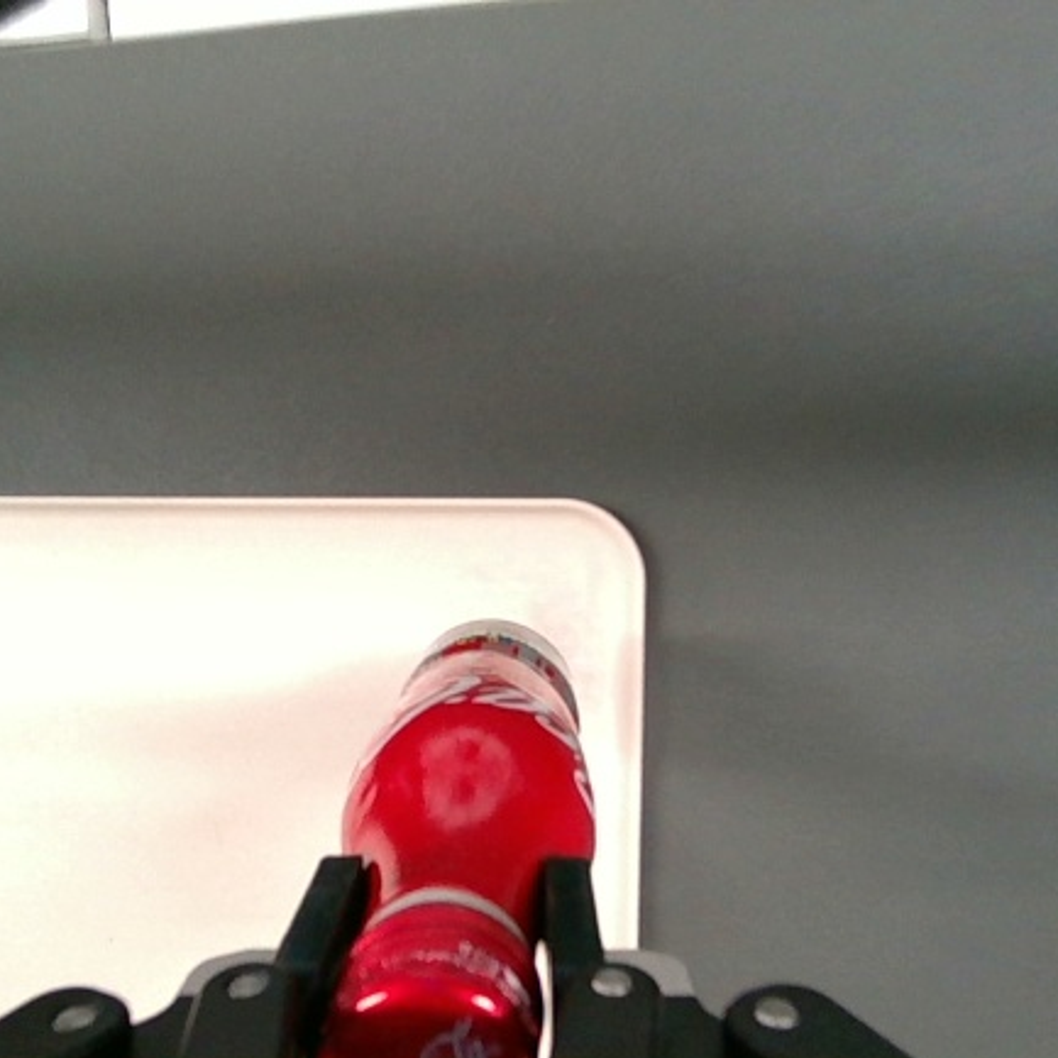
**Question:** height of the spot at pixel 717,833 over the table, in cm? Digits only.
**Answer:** 0.0

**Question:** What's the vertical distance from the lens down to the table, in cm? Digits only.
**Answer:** 39.8

